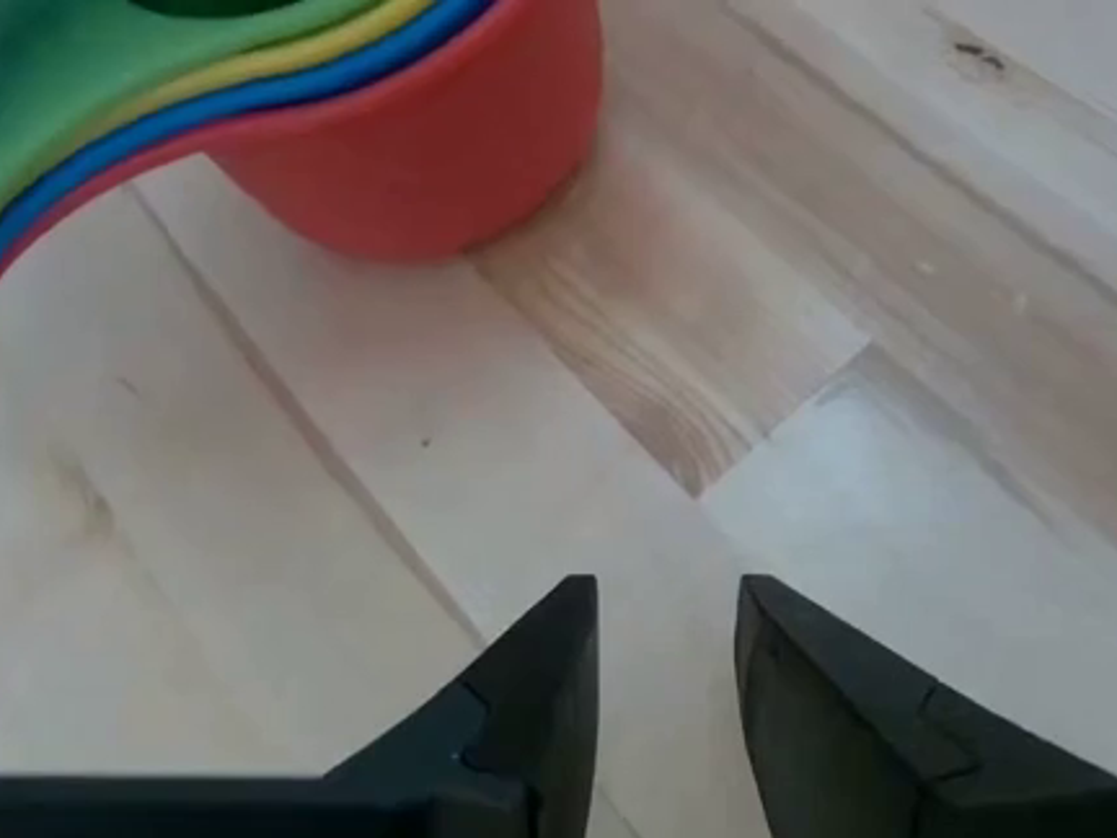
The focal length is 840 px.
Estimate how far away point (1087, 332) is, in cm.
14.3
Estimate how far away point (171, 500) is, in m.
0.166
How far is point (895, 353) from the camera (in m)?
0.148
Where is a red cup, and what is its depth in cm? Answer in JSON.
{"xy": [430, 159], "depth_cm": 13.4}
